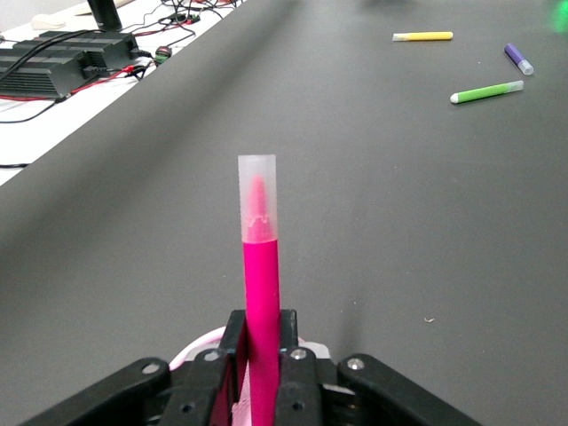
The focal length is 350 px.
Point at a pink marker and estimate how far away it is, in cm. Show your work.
Pixel: (257, 169)
Opposite edges: (245, 291), (278, 290)
Size in the image = sqrt((278 - 245)**2 + (291 - 290)**2) = 33 px
Actual size ~ 1.4 cm
Depth = focal length * actual size / size in the image = 350 * 1.4 / 33 = 14.8 cm
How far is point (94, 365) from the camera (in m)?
0.275
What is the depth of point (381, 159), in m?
0.456
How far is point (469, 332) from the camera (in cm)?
27.6
